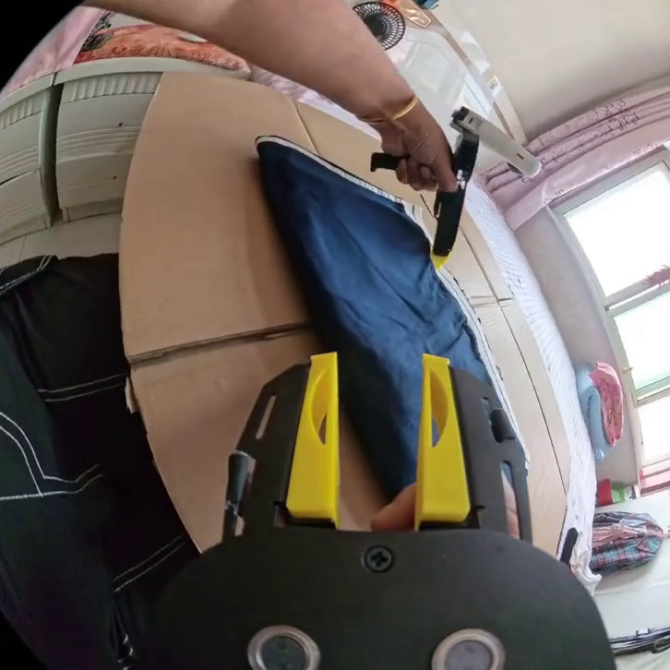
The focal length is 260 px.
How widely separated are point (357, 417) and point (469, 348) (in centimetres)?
30.5

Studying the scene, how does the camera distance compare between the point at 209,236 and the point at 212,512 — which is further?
the point at 209,236

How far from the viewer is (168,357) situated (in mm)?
223

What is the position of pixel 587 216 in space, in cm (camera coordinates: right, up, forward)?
(310.4, 165.4, 207.6)

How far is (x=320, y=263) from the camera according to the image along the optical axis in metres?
0.315

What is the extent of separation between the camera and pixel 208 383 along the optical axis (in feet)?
0.772

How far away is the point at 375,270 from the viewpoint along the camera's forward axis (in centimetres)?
38.3

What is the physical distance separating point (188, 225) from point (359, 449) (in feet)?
1.128

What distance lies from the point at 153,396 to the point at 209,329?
8.4 cm

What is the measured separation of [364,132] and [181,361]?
98.7 centimetres

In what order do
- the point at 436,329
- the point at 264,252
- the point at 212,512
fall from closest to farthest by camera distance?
the point at 212,512, the point at 264,252, the point at 436,329

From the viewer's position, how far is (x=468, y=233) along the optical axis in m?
1.036

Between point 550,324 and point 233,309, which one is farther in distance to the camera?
point 550,324

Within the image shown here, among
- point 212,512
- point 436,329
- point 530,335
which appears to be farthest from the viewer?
point 530,335

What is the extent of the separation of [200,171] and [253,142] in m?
0.152

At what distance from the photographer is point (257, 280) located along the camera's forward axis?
11.92 inches

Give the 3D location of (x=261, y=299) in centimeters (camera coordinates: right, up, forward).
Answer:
(-8.5, 4.1, 29.6)

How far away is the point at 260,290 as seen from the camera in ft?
0.983

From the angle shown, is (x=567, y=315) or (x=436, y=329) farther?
(x=567, y=315)

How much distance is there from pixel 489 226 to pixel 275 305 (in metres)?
2.105

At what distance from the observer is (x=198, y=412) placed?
0.720 ft

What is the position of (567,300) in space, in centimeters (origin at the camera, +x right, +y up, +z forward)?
(279.7, 50.5, 231.9)

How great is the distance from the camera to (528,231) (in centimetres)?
252.8
